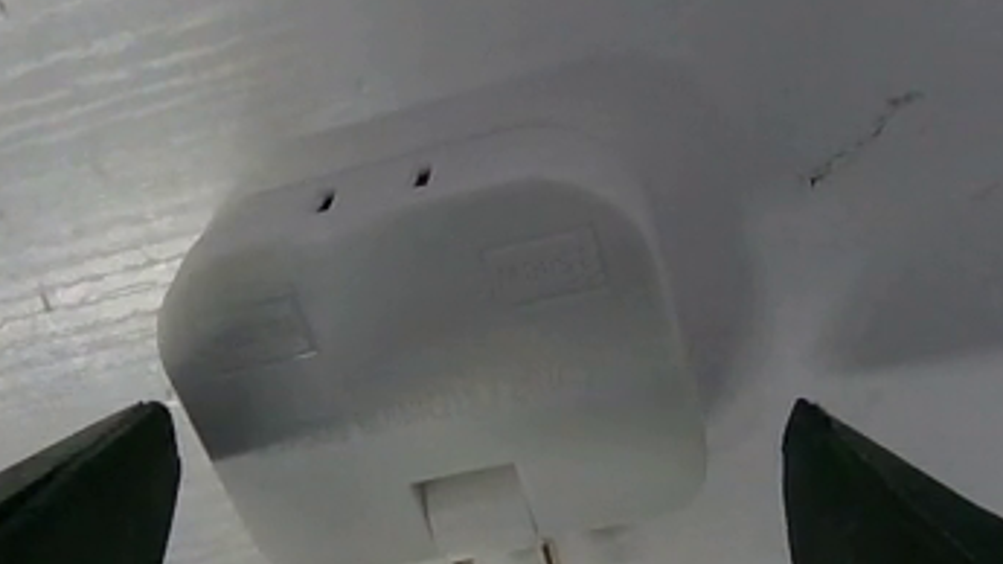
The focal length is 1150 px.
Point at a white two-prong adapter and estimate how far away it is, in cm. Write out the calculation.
Pixel: (423, 353)
Edges: (217, 463), (682, 345)
Span in the image = √((682 - 217)² + (463 - 345)²) = 480 px
Real span ≈ 6.1 cm
Depth = focal length · real span / span in the image = 1150 · 6.1 / 480 = 14.6 cm
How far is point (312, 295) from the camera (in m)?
0.135
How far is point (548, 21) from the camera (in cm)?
13.9
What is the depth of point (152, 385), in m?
0.168
